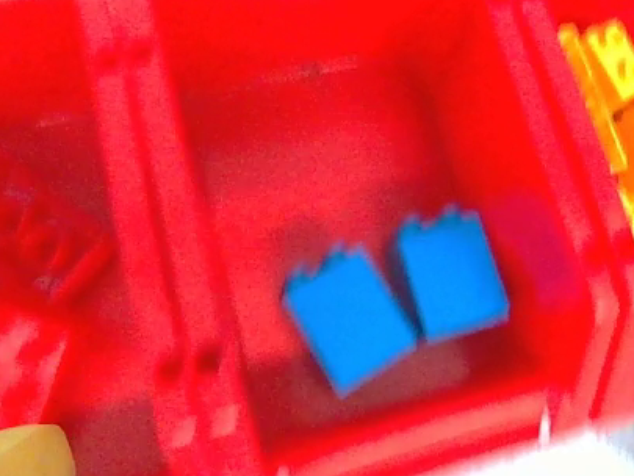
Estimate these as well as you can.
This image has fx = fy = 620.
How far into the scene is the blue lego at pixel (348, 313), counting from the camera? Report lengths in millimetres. 209 millimetres
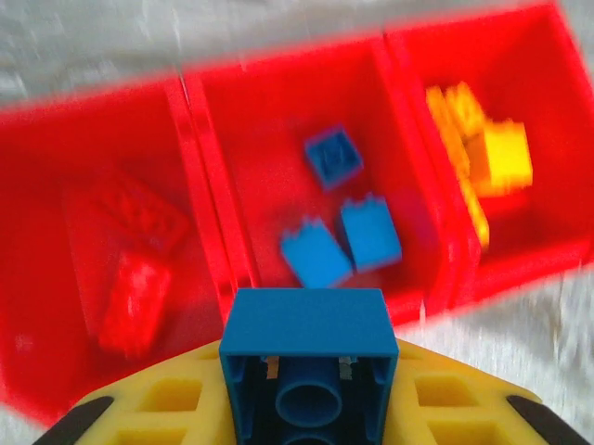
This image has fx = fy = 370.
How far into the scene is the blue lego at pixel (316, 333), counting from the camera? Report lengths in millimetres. 66 millimetres
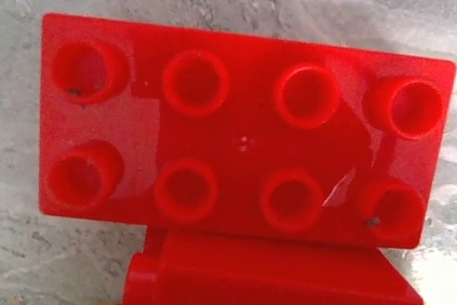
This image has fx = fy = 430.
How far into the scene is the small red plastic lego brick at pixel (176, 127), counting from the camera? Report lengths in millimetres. 64 millimetres
